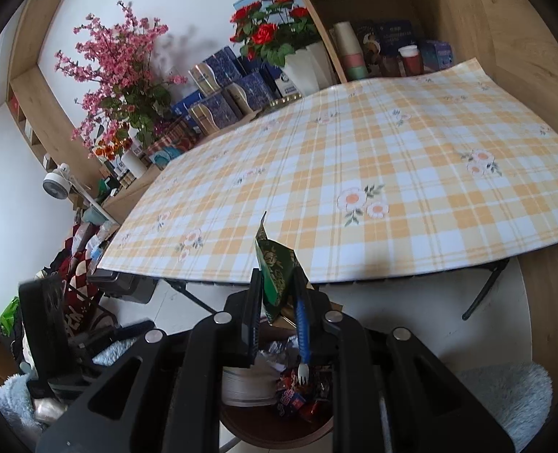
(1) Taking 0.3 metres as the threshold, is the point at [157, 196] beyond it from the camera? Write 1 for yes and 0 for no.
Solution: 1
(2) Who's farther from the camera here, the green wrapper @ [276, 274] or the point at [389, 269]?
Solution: the point at [389, 269]
